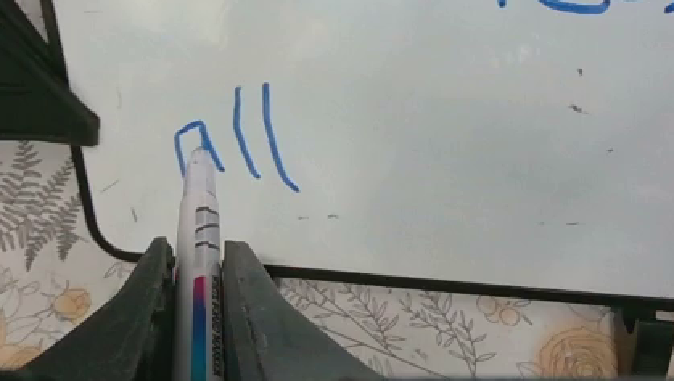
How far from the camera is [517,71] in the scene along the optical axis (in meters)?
0.260

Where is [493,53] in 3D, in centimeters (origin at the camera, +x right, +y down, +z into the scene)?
(5.3, -4.8, 25.8)

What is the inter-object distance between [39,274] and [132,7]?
0.154 m

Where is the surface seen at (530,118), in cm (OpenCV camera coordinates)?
(6.8, -2.6, 26.7)

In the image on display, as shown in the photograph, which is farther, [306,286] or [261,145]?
[306,286]

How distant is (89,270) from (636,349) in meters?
0.244

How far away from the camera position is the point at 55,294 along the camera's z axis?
33.4 centimetres

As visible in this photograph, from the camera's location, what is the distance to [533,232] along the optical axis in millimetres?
287

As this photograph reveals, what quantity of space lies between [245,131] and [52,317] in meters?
0.142

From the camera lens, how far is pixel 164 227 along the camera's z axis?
0.316m

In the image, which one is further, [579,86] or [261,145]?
[261,145]

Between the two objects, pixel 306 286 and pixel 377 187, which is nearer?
pixel 377 187

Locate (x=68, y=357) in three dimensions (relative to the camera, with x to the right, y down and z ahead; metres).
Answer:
(-0.033, 0.021, 0.081)

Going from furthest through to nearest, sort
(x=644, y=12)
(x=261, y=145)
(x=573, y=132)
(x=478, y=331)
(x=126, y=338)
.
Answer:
(x=478, y=331) → (x=261, y=145) → (x=573, y=132) → (x=644, y=12) → (x=126, y=338)

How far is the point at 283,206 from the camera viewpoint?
30.0 centimetres

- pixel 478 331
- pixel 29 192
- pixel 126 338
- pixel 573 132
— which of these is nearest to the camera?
pixel 126 338

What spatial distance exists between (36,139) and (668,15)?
0.246 metres

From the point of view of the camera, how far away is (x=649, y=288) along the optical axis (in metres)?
0.290

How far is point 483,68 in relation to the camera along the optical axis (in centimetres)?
26.1

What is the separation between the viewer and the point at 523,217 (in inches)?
11.22

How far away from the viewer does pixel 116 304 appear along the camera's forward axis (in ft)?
0.335

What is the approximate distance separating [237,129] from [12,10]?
113 millimetres

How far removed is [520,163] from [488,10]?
0.059 meters
